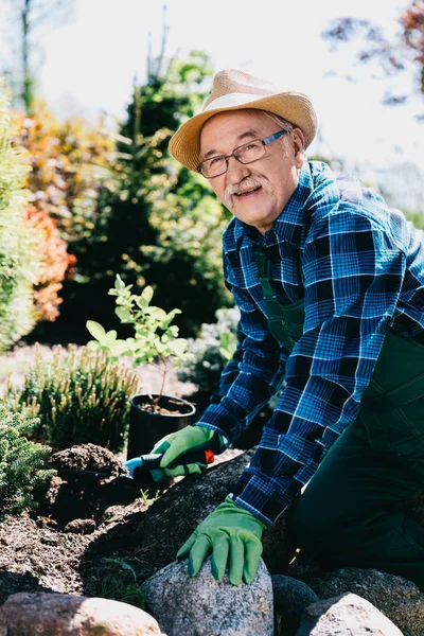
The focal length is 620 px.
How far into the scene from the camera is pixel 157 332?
204 inches

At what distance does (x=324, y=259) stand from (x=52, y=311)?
3917 mm

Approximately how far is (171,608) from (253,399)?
39.9 inches

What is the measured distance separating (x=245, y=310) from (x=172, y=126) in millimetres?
5563

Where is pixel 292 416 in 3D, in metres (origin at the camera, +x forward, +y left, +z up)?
(1.96, -0.25, -0.31)

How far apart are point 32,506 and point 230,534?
78cm

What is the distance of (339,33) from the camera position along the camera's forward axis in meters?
9.35

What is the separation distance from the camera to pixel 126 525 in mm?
2439

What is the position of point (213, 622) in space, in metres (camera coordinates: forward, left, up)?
(1.78, 0.00, -0.87)

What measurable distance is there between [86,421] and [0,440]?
1239 millimetres

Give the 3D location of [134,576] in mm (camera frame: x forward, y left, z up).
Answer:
(2039, 256, -847)

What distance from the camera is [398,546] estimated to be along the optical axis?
2.50 m

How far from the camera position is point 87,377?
3.49m

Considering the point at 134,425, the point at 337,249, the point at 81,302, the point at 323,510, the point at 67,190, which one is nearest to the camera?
the point at 337,249

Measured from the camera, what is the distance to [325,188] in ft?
7.35

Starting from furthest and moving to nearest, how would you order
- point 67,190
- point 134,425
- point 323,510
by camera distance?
point 67,190, point 134,425, point 323,510

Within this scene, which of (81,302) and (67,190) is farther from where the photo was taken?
(67,190)

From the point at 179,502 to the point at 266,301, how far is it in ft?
2.85

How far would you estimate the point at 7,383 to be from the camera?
351cm

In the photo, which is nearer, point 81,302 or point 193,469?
point 193,469

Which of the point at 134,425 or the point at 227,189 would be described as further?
the point at 134,425

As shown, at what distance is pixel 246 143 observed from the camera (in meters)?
2.22

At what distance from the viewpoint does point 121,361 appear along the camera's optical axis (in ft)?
16.9
